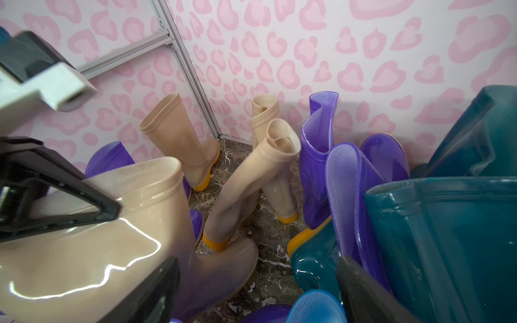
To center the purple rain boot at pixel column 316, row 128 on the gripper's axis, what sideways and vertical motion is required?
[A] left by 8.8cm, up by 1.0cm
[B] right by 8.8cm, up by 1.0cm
[B]
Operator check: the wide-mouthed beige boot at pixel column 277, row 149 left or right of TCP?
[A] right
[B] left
[A]
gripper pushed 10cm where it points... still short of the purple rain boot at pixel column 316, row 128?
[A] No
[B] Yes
[B]
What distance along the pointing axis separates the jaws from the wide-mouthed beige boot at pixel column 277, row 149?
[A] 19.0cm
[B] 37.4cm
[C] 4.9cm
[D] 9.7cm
[A]
